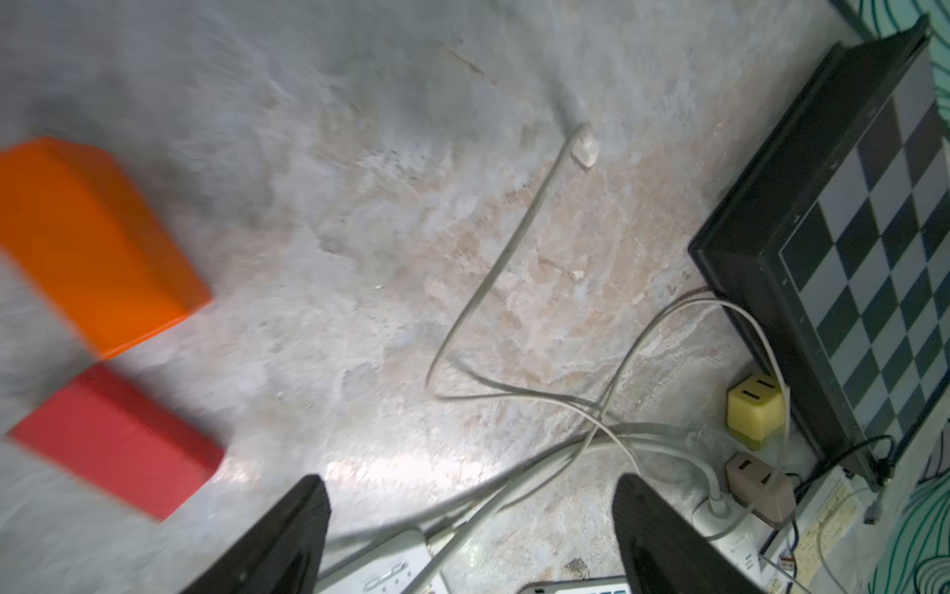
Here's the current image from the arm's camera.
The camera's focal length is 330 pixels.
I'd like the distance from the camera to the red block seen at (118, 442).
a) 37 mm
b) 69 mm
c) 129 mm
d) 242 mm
c) 129 mm
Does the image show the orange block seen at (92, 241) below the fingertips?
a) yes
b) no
b) no
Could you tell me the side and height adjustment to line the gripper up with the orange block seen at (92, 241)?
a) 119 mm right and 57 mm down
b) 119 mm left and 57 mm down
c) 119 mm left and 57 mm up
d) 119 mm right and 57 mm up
c) 119 mm left and 57 mm up
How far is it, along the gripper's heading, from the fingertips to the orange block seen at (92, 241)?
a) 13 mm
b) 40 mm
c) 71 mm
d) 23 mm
b) 40 mm
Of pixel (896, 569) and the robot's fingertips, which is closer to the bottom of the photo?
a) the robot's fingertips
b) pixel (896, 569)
b) pixel (896, 569)
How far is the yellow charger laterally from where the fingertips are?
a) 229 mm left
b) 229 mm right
b) 229 mm right
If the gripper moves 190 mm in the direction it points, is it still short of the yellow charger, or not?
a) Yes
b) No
b) No
